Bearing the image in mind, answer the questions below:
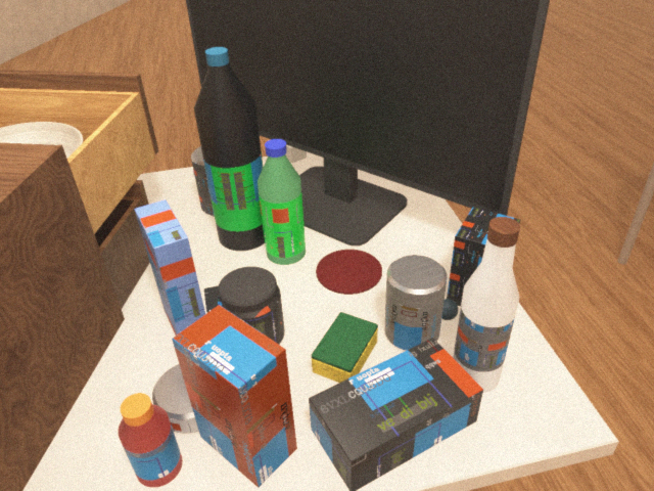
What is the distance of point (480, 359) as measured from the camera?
65.2cm

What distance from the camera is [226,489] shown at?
1.980 feet

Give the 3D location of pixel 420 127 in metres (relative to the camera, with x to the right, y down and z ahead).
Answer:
(0.135, -0.170, 0.816)

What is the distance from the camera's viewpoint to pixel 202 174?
94.7 cm

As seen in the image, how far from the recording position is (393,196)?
1.015 metres

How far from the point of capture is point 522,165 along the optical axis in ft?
7.614

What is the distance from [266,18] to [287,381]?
1.932 ft

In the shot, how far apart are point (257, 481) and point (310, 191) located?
1.849ft

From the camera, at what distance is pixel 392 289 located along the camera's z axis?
0.694 metres

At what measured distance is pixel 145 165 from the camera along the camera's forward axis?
863mm

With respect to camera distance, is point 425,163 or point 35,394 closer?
point 35,394

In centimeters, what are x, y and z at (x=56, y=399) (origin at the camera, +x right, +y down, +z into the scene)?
(-31.4, 17.9, 66.0)

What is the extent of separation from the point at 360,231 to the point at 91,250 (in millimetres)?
417

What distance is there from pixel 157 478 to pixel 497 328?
396mm

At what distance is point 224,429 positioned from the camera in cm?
58.1

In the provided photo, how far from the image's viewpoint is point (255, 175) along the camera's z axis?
2.811 ft

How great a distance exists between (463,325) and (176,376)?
344mm

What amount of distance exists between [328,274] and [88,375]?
35.8 centimetres

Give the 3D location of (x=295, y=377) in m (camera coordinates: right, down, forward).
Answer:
(-0.039, 0.167, 0.717)
